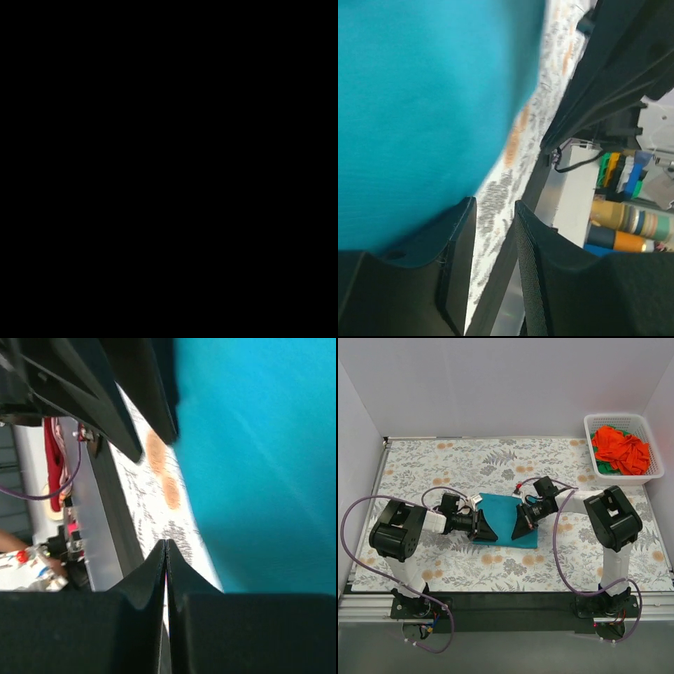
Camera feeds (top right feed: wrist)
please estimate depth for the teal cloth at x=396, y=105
It's about 97 millimeters away.
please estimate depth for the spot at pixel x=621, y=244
It's about 2964 millimeters away.
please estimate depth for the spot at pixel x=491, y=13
It's about 140 millimeters away.
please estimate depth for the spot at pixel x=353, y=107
It's about 81 millimeters away.
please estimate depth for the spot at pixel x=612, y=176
It's about 3378 millimeters away.
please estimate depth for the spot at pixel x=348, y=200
It's about 87 millimeters away.
